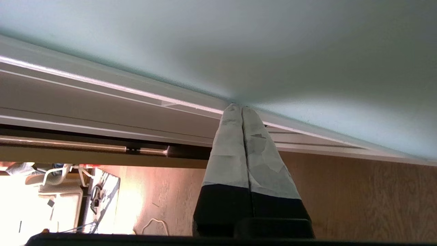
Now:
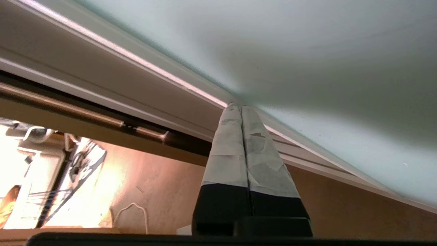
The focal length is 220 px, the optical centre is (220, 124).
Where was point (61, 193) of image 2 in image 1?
[87, 226]
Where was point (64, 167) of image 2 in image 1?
[85, 202]
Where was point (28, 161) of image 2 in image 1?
[51, 204]
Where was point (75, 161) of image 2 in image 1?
[93, 194]
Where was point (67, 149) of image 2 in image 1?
[84, 184]
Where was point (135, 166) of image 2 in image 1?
[147, 185]
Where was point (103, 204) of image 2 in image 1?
[127, 226]
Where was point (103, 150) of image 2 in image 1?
[116, 178]
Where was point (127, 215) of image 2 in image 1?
[149, 231]
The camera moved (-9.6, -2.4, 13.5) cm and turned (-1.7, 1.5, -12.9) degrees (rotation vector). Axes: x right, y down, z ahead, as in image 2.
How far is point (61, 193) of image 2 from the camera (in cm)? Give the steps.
Same point in image 1: (87, 226)
Lens distortion: small
Without the rotation = (87, 226) rotated by (1.7, -1.5, 12.9) degrees = (62, 187)
Shift in y = 187 − 193 = -6 px, too small to triangulate
Depth by eye ≈ 296.6 cm
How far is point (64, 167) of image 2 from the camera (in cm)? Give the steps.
Same point in image 1: (85, 202)
Lens distortion: small
Without the rotation = (85, 202) rotated by (1.7, -1.5, 12.9) degrees = (65, 163)
Shift in y = 163 − 167 = -4 px, too small to triangulate
Depth by eye ≈ 308.9 cm
